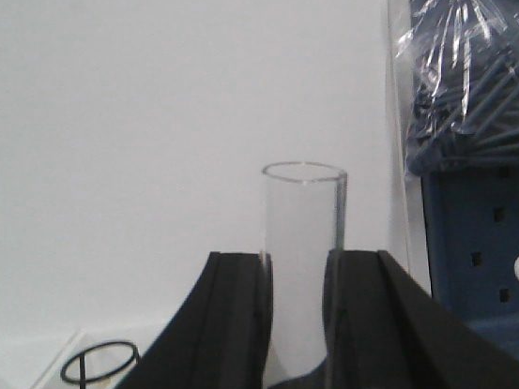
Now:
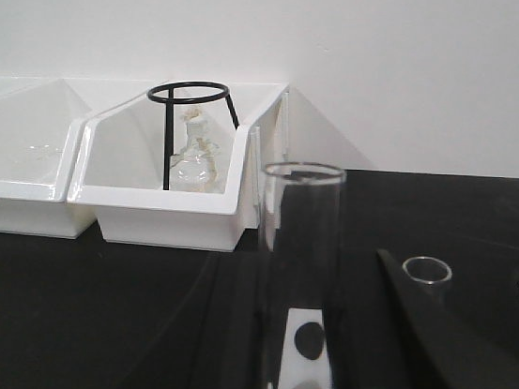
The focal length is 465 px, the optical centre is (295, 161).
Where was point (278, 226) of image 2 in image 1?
moved
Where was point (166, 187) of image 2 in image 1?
out of view
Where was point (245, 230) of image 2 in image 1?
out of view
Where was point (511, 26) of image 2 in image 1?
[360, 238]
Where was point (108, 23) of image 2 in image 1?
[14, 284]
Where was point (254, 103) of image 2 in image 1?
hidden
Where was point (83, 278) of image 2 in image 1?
out of view
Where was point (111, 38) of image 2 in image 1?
[17, 296]
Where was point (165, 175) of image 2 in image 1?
out of view
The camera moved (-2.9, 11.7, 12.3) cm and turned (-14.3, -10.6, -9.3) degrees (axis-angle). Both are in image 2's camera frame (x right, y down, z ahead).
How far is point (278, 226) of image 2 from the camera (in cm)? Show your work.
Match in image 1: it moved, so can't triangulate
Depth ~ 10.1 cm
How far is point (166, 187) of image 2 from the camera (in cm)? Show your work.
Match in image 1: out of view, so can't triangulate
Depth ~ 45.4 cm
